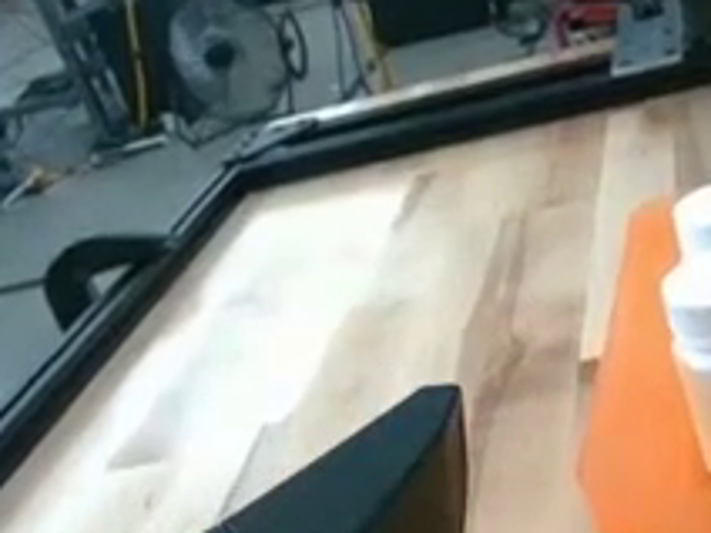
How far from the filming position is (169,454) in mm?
525

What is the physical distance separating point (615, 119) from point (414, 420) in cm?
65.6

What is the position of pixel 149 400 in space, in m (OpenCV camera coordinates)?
(-0.098, 0.067, 0.579)

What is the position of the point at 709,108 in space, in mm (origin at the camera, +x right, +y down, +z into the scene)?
(228, -102, 673)

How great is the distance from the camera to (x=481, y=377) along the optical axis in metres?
0.485

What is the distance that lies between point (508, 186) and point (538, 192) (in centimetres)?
3.3

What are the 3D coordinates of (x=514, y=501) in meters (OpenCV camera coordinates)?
(0.059, 0.086, 0.399)

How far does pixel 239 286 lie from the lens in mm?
679

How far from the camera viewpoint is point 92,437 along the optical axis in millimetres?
567

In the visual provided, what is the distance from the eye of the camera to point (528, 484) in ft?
1.326

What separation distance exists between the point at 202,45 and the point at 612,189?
3255mm

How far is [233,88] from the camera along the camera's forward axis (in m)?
3.771

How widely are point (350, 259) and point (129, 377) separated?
0.137 metres

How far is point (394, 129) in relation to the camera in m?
0.805

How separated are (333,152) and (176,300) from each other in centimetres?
18.6

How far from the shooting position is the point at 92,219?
3682mm

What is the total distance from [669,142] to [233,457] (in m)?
0.328

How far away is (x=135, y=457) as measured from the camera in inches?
21.02
